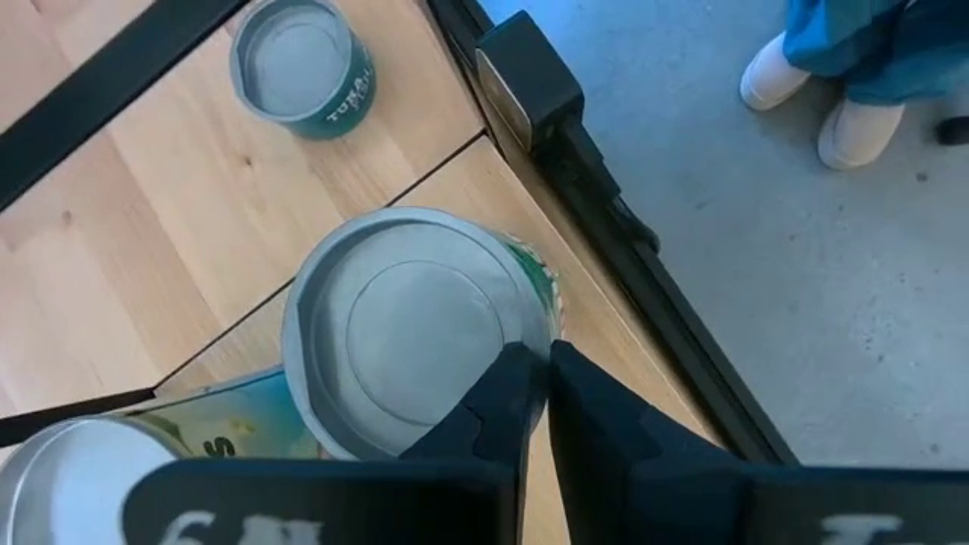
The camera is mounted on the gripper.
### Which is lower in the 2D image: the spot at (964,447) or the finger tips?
the spot at (964,447)

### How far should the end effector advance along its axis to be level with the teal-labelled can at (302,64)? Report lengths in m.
0.168 metres

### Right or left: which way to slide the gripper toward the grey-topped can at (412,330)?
left

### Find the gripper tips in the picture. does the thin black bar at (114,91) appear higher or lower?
higher

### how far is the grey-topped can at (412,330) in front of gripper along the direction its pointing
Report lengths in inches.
0.3 inches

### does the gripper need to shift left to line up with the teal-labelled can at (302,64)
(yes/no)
yes

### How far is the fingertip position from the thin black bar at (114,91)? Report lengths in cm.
9.3 centimetres

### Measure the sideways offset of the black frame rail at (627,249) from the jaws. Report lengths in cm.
5.8 centimetres right

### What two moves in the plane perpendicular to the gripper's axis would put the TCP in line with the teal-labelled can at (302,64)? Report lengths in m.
0.104 metres left and 0.072 metres up

